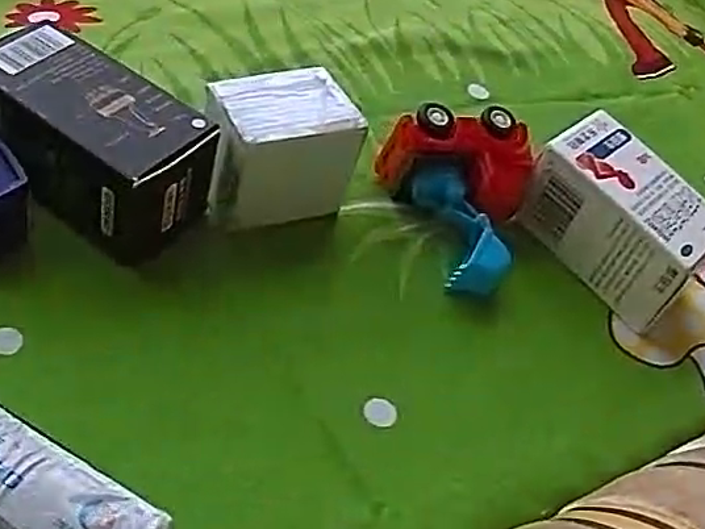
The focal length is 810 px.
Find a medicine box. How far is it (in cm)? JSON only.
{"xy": [629, 220], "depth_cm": 24.7}
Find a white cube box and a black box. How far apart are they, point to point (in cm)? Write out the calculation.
White cube box: at (287, 141), depth: about 24.0 cm
Black box: at (90, 141), depth: about 22.9 cm
Offset across the image: about 5.8 cm
Depth offset = 24.0 - 22.9 = 1.1 cm
Distance = sqrt(offset across the image^2 + depth offset^2) = sqrt(5.8^2 + 1.1^2) = 5.9 cm
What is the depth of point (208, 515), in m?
0.21
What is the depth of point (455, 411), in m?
0.24
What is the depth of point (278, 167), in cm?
24.8
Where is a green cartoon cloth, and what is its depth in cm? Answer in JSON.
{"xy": [247, 371], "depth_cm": 23.9}
